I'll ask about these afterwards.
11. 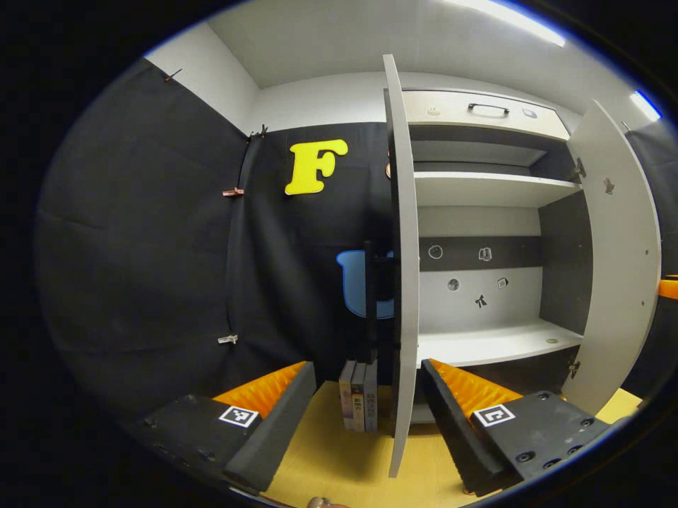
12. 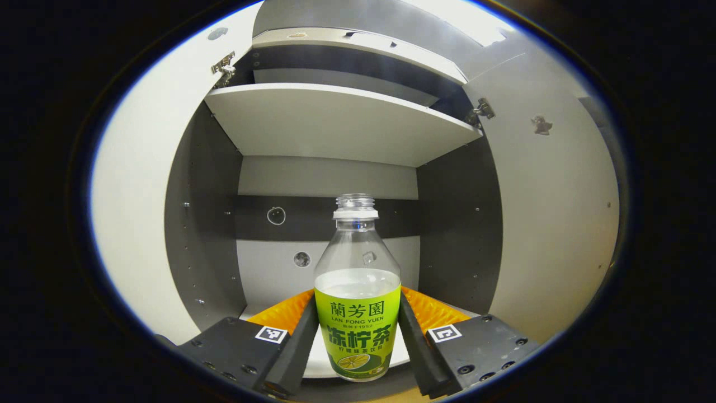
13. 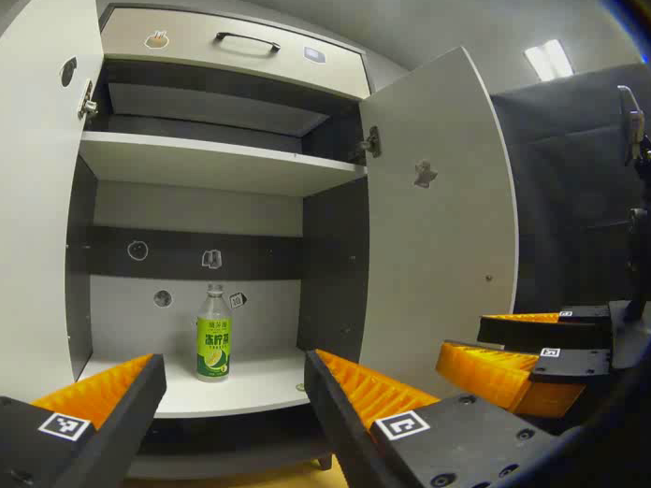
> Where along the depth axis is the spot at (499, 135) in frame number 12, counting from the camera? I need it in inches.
Around 9.1 in.
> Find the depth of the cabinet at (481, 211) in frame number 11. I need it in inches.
Around 24.1 in.
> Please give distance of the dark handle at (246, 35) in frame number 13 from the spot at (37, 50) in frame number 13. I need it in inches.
Around 16.0 in.
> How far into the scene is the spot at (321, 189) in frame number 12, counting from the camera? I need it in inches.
Around 16.6 in.
